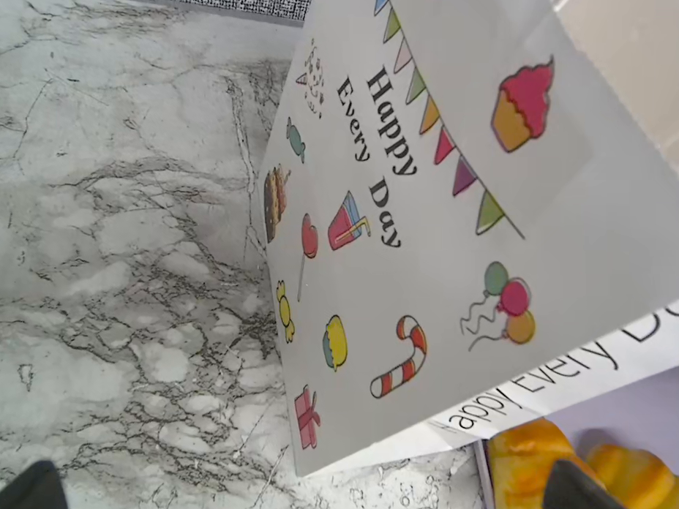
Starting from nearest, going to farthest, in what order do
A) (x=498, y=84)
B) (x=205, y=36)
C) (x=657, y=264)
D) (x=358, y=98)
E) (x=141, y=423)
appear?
(x=657, y=264), (x=498, y=84), (x=358, y=98), (x=141, y=423), (x=205, y=36)

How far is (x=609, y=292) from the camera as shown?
0.12m

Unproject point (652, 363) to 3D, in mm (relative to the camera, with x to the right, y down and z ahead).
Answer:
(97, 31, 166)

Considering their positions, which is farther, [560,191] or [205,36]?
[205,36]

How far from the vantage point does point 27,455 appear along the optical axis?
272 millimetres

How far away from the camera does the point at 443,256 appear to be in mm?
172

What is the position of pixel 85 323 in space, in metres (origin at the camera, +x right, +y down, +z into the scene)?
(-0.166, 0.042, 0.311)

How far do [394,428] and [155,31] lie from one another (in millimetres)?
402

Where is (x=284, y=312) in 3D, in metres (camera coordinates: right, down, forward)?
(-0.037, 0.035, 0.329)

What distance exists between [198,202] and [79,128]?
113 mm

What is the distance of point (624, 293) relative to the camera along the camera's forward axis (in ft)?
0.38

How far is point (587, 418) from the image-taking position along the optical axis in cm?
39.9

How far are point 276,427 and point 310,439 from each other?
40 mm

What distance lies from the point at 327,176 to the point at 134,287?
16.8 cm

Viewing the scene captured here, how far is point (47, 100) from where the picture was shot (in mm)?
370

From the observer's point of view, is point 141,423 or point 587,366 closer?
point 587,366

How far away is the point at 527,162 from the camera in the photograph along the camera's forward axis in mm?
137

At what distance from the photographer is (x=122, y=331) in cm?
31.6

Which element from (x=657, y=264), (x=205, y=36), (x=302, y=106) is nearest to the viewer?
(x=657, y=264)

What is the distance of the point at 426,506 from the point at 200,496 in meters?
0.14

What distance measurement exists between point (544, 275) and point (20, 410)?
0.954 feet

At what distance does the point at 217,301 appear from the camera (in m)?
0.35

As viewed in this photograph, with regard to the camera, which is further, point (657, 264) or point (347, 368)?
point (347, 368)
